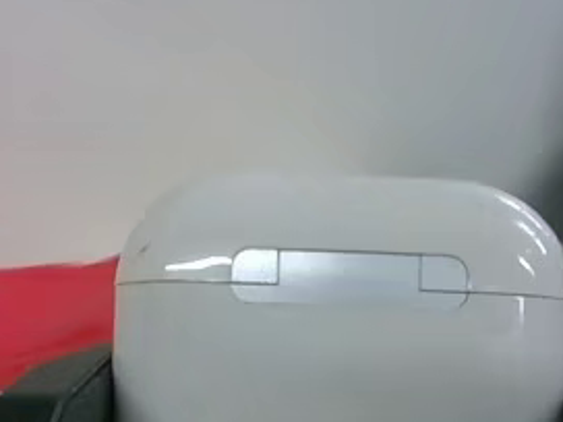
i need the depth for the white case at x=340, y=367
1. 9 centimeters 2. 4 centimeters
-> 1
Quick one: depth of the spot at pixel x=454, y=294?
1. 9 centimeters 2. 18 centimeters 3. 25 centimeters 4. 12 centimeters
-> 1
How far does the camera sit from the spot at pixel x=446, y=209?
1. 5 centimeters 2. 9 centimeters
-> 2
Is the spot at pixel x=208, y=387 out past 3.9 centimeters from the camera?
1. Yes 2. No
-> 1
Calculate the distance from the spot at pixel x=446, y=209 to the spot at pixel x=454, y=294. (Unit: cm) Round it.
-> 1 centimeter.
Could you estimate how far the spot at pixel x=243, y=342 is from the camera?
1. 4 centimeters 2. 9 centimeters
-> 2
